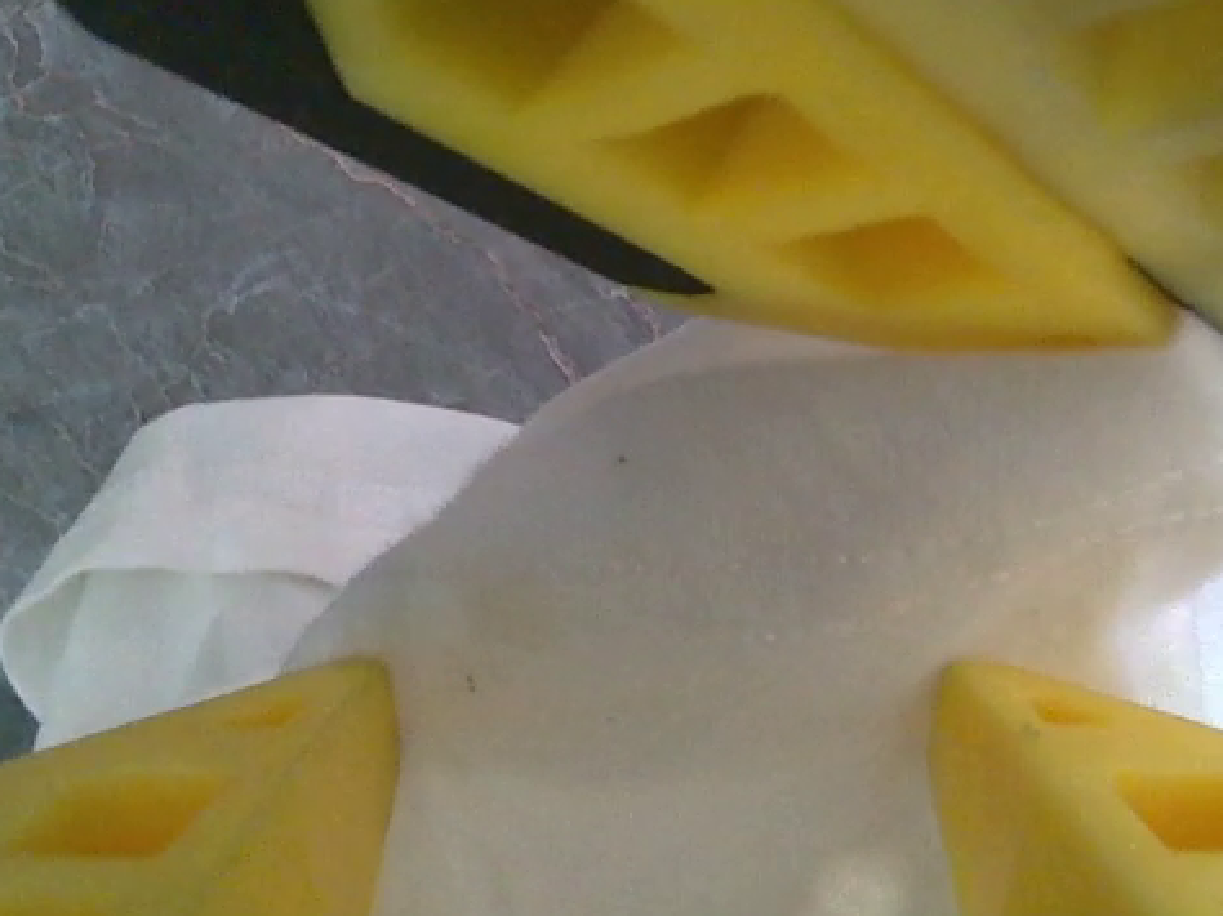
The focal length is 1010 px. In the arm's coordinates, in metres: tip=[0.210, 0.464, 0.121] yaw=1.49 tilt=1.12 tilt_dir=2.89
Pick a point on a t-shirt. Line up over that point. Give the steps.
T-shirt: pixel (808, 568)
Where the gripper would land: (667, 706)
Error right in the image: about 0.004 m
Error up in the image: about 0.004 m
Image right, in the arm's axes = (cos(yaw), sin(yaw)) = (cos(1.49), sin(1.49)) = (0.081, 0.997)
Image up, in the arm's axes = (-sin(yaw), cos(yaw)) = (-0.997, 0.081)
Move = error right * image right + error up * image up = 0.004 * (0.081, 0.997) + 0.004 * (-0.997, 0.081) = (-0.004, 0.004) m
New position = tip + move = (0.210, 0.464) + (-0.004, 0.004) = (0.206, 0.468) m
Length of the move = sqrt((-0.004)^2 + 0.004^2) = 0.006 m
Lined up already (within 0.02 m)? 0.006 < 0.02, so yes
